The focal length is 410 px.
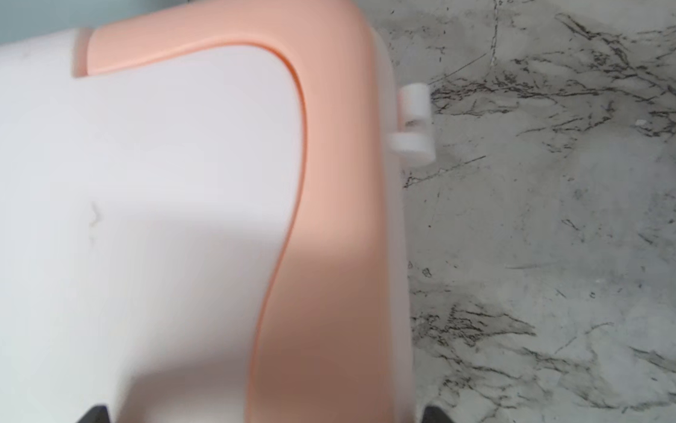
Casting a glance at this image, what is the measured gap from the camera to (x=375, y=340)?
0.084m

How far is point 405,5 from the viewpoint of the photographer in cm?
24.9

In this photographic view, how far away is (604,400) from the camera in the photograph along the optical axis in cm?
21.5

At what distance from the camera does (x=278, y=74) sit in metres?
0.091

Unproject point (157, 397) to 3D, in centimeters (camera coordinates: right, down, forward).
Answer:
(-4.1, 3.9, 8.6)

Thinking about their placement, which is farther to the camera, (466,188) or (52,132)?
(466,188)

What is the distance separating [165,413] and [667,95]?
0.258 metres

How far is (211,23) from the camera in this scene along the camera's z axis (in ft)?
0.309

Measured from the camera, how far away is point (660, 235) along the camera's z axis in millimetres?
220

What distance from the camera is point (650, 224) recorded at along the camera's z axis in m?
0.221

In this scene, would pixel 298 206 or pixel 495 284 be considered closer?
pixel 298 206

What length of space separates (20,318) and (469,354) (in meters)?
0.201

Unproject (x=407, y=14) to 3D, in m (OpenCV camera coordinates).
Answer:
(0.038, -0.108, 0.248)

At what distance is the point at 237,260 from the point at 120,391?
41mm

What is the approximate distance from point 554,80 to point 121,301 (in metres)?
0.232

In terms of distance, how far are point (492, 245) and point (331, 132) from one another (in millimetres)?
164

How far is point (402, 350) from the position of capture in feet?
0.295

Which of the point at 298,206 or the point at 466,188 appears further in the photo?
the point at 466,188

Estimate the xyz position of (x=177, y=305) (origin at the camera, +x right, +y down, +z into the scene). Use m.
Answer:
(-0.037, 0.020, 0.089)

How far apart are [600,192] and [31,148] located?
0.246 metres

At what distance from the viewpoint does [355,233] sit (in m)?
0.086
